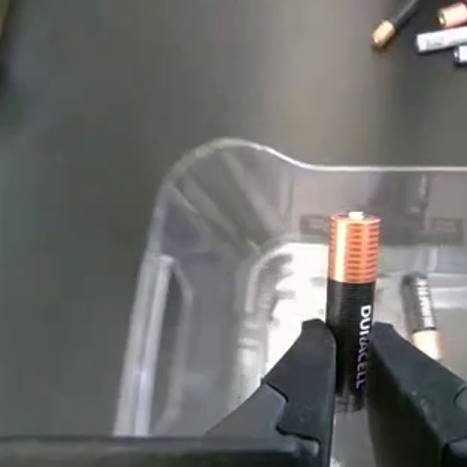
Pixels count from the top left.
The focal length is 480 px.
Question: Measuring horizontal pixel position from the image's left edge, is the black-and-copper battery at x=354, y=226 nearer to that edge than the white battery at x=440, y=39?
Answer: yes

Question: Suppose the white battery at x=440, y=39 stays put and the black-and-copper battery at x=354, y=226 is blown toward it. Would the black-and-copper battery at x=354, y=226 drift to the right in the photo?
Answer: yes

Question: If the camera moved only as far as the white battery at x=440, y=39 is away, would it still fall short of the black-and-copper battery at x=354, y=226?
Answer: no

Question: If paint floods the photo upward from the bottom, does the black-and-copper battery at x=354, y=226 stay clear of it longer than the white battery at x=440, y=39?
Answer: no

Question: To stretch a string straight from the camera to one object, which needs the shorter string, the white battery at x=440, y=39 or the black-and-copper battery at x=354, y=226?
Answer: the black-and-copper battery

